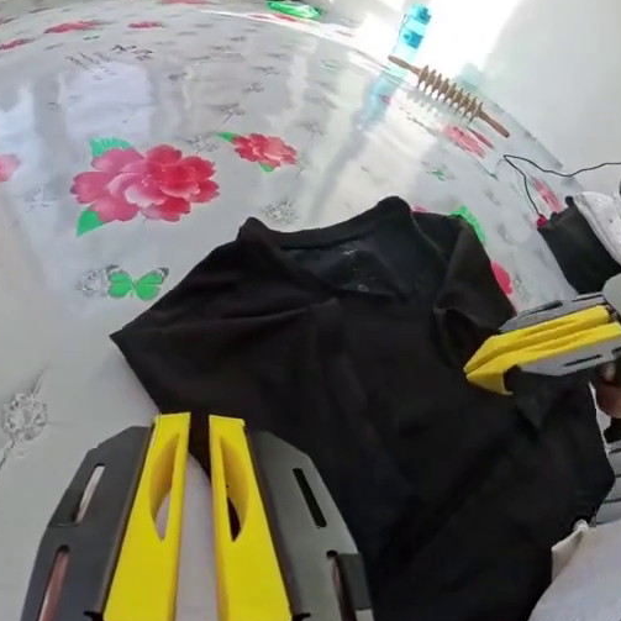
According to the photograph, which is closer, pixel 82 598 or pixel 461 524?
pixel 82 598

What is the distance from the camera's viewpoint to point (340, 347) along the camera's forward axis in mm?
294

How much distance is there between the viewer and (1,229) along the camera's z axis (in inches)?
9.85

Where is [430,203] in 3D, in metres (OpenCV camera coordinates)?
(0.186, -0.168, 0.533)

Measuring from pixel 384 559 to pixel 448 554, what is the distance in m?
0.070

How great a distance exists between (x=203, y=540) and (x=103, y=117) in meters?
0.518

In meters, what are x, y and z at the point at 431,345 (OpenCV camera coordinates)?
(0.122, 0.028, 0.350)

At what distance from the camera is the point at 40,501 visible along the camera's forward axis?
0.479 ft

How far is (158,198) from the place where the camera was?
0.333 m

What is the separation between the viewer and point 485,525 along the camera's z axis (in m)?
0.266

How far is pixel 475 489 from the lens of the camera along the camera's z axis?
0.924 ft

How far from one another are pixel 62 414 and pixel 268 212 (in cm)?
28.2

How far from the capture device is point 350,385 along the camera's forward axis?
27.0 centimetres

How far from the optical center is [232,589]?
5.2cm

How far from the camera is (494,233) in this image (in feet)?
1.901

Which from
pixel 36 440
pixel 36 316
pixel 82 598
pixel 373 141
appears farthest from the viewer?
pixel 373 141

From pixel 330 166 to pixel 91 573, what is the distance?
1.667ft

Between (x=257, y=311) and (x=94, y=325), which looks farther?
(x=257, y=311)

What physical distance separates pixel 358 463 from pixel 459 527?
0.406 feet

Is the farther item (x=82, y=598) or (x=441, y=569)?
(x=441, y=569)

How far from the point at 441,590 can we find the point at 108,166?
0.525 m

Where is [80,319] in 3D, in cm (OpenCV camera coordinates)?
(-17.2, -0.3, 22.9)

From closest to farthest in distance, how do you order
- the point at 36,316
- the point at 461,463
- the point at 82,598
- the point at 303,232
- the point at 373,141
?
1. the point at 82,598
2. the point at 36,316
3. the point at 461,463
4. the point at 303,232
5. the point at 373,141
